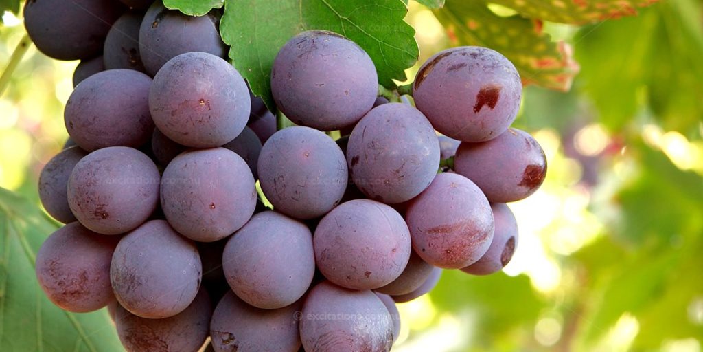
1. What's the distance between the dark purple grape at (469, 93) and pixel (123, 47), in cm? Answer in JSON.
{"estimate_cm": 8}
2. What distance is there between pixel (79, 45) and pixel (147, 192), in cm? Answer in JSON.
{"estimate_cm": 5}
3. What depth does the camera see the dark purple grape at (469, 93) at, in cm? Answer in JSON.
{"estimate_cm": 22}
